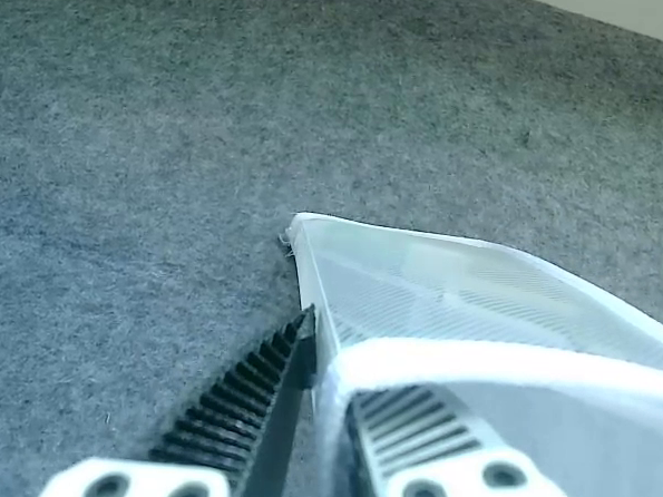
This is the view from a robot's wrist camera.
So how much further back is pixel 224,52 than pixel 27,283, then?
=> It's 3.8 inches deeper.
Please report the distance between the lens and pixel 247,341.
=> The depth is 10.9 inches.
How far off is pixel 247,341 from pixel 276,38?
=> Close to 9.2 inches.
is pixel 276,38 closer than 10 inches to the camera
(yes/no)
=> No.
